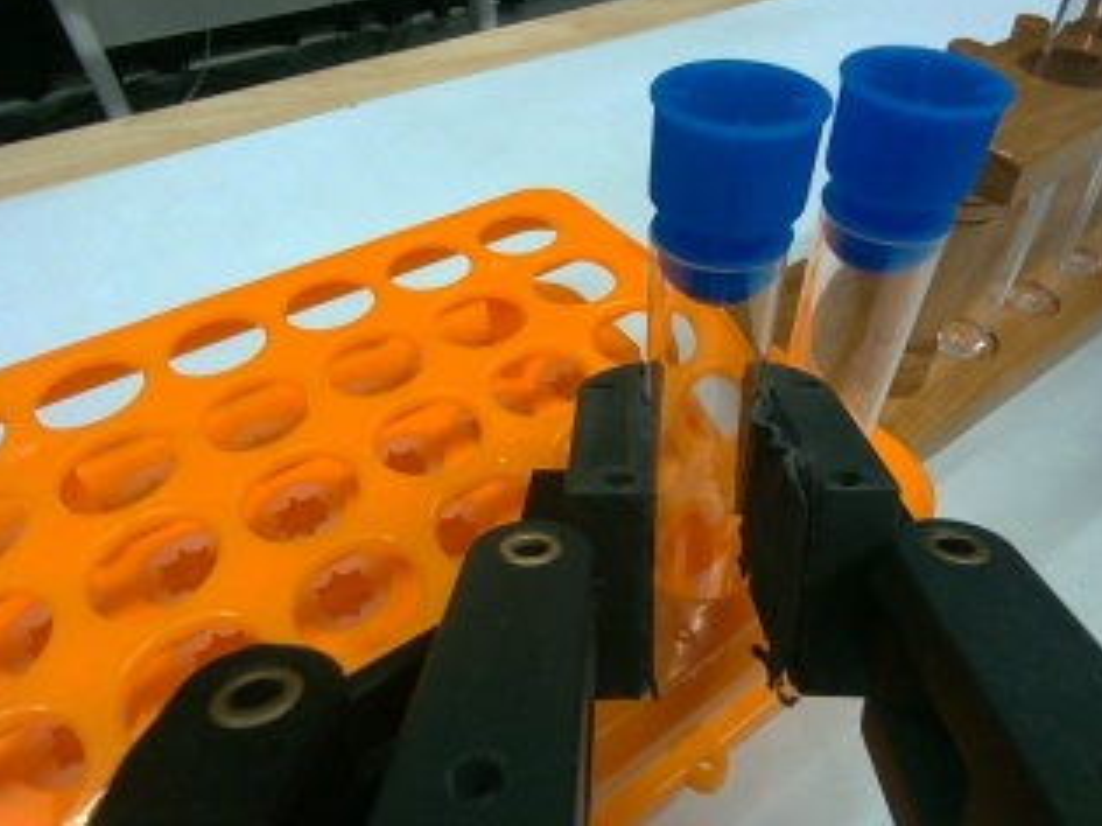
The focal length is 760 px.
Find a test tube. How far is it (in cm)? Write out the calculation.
Location: (921, 99)
Endpoints: (806, 369), (939, 53)
Apparent size = sqrt((939 - 806)^2 + (369 - 53)^2) = 343 px
Actual size ≈ 3.5 cm
Depth = focal length * actual size / apparent size = 760 * 3.5 / 343 = 7.8 cm
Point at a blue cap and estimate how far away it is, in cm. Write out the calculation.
Location: (743, 110)
Endpoints: (741, 61), (741, 299)
Apparent size = 299 - 61 = 238 px
Actual size ≈ 1.9 cm
Depth = focal length * actual size / apparent size = 760 * 1.9 / 238 = 6.1 cm
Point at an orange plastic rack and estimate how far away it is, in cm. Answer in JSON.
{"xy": [211, 484], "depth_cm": 12.2}
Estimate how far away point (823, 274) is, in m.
0.090
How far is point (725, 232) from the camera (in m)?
0.062
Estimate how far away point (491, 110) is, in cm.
32.8
